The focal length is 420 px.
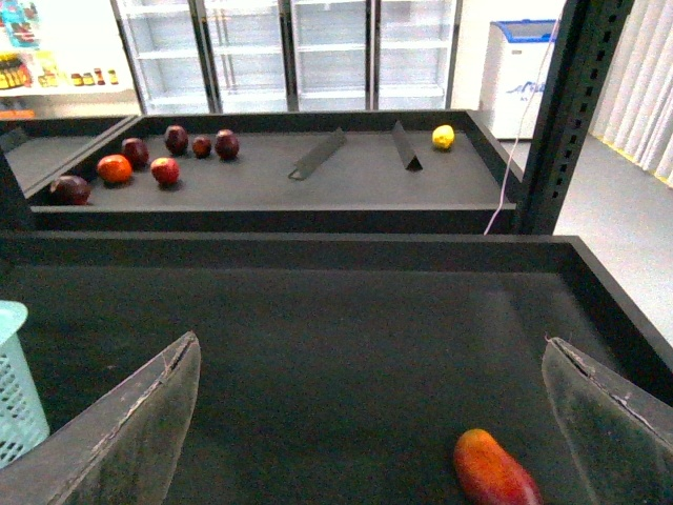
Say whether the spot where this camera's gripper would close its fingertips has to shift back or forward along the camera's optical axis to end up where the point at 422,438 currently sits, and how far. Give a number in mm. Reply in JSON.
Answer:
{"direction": "forward", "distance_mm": 410}

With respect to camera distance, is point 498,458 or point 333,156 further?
point 333,156

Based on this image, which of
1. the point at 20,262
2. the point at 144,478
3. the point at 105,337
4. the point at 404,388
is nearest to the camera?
the point at 144,478

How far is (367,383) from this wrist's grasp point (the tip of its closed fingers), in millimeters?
515

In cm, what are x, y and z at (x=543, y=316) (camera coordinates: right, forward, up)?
(34.6, 69.8, -9.8)

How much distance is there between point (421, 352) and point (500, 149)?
2.551 feet

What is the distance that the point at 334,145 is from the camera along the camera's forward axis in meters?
1.383

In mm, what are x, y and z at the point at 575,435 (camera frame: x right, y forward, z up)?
(51, 89, -38)

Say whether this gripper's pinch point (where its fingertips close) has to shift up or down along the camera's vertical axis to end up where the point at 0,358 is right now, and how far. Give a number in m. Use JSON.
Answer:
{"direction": "down", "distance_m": 0.075}

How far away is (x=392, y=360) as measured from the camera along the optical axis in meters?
0.625

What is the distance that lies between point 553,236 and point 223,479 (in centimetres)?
68.9

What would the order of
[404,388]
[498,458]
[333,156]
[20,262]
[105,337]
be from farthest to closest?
[333,156] > [20,262] > [105,337] > [404,388] > [498,458]

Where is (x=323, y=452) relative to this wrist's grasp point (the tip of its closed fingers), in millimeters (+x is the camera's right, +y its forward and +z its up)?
(-24, 402, -213)

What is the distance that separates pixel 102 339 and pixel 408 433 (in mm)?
502

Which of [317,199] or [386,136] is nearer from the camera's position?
[317,199]

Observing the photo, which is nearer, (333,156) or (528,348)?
(528,348)

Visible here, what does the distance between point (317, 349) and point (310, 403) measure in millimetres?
100

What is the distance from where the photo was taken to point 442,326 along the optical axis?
2.244ft

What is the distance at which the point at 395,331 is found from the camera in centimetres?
67.4

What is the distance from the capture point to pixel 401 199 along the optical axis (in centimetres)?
104.8

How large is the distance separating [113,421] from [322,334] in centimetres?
61.4

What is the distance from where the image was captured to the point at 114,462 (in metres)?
0.066

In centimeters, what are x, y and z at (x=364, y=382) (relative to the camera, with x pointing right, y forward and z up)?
(3.9, 59.2, -17.7)

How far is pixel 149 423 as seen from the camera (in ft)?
0.248

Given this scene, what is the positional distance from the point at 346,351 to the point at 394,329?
9.2 centimetres

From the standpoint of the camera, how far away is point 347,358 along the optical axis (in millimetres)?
631

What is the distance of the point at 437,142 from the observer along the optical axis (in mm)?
1341
